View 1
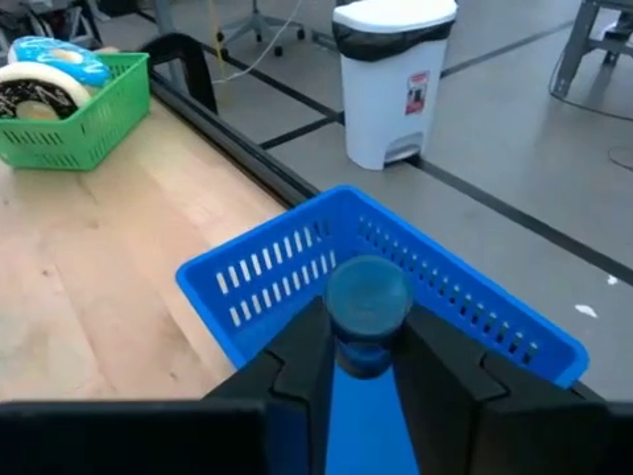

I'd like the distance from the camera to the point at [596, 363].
111 centimetres
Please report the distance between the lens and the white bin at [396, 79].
153 centimetres
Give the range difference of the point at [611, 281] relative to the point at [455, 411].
124 centimetres
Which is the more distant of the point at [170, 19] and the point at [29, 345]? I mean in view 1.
the point at [170, 19]
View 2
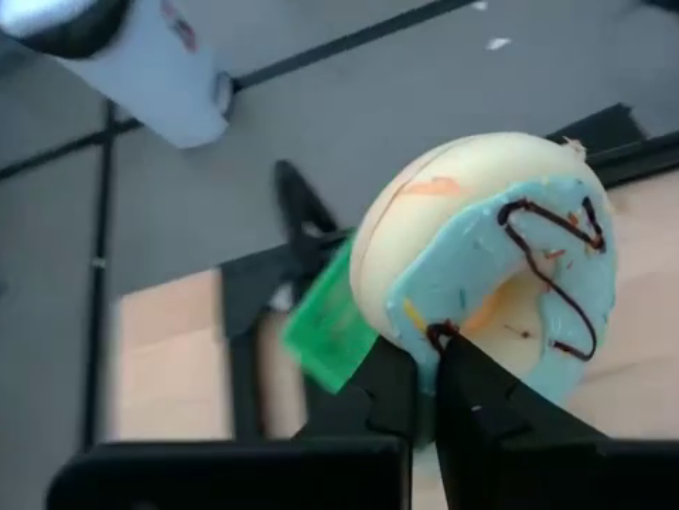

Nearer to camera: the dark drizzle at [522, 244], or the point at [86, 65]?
the dark drizzle at [522, 244]
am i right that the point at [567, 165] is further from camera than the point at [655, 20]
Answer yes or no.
no
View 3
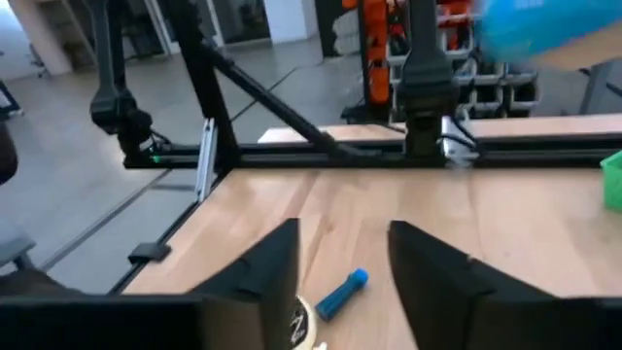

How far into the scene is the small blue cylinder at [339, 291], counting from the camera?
32 centimetres
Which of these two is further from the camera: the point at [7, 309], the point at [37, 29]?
the point at [37, 29]
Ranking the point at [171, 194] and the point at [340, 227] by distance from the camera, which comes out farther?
the point at [171, 194]
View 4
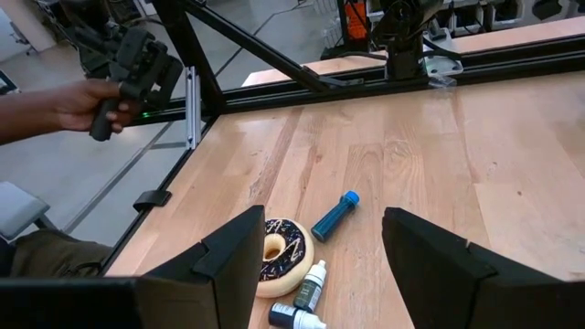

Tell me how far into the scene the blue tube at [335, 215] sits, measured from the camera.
31 centimetres
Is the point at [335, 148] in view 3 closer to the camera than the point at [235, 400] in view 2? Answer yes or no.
no
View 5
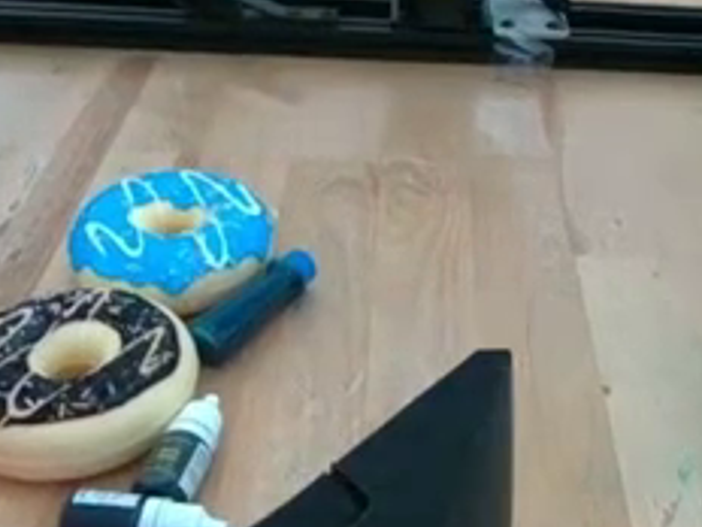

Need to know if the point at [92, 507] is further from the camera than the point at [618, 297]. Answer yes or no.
no
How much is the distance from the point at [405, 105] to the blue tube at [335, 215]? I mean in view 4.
24 centimetres
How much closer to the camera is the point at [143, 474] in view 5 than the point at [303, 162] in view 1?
152 centimetres
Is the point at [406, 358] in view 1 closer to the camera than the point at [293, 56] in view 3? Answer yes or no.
yes
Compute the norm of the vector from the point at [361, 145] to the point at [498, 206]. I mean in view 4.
18 centimetres
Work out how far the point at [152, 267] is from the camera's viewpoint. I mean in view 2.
150 centimetres
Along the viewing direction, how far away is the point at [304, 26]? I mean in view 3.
506 centimetres
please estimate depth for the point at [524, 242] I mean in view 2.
10 centimetres
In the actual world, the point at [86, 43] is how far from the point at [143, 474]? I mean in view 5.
38 centimetres
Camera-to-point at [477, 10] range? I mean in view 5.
62 centimetres
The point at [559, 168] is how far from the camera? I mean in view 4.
30 centimetres
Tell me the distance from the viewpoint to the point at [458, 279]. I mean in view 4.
6 centimetres
